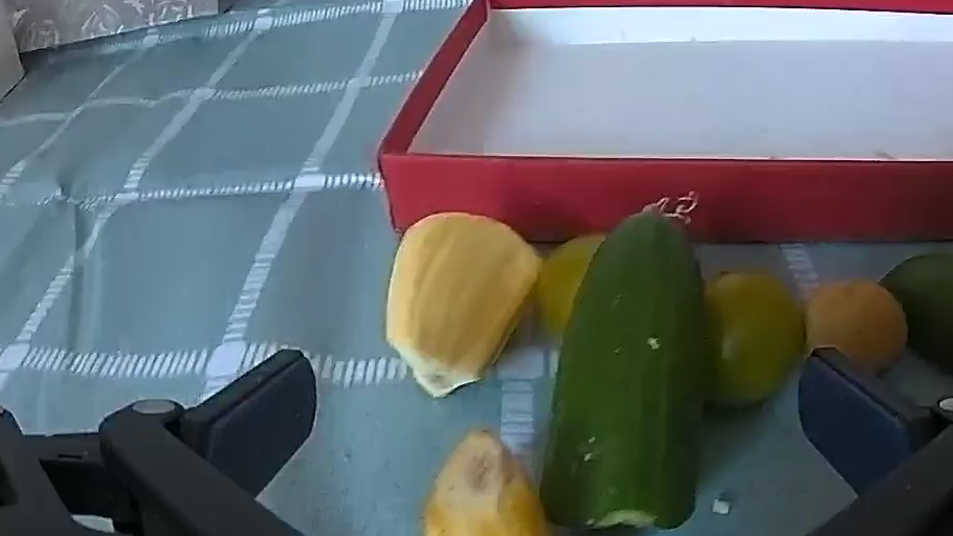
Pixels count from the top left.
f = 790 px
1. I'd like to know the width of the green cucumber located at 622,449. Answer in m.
0.032 m
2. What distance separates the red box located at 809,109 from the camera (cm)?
33.4 cm
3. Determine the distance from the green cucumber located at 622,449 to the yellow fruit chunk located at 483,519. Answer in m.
0.034 m
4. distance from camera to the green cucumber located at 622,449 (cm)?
15.0 cm
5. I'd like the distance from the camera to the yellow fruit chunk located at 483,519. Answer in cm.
12.9 cm
